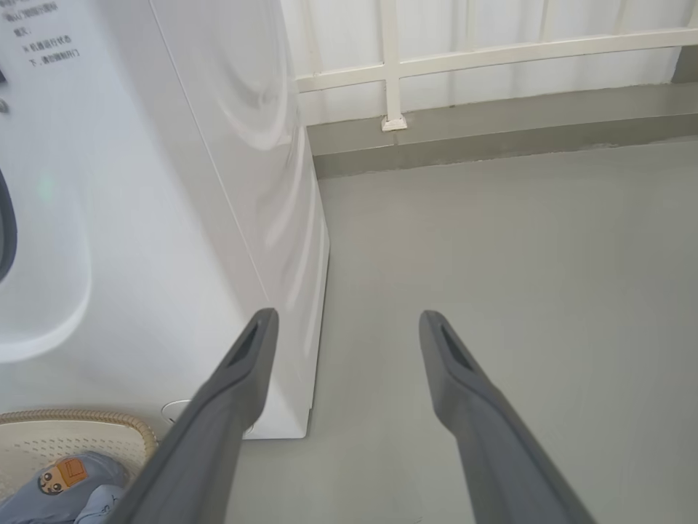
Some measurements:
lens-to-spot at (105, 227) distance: 23.2 cm.
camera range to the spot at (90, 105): 18.0 cm.
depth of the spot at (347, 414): 47.5 cm.
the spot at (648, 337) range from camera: 49.2 cm.
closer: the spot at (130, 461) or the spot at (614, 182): The spot at (130, 461).
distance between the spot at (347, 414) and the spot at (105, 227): 36.7 cm.
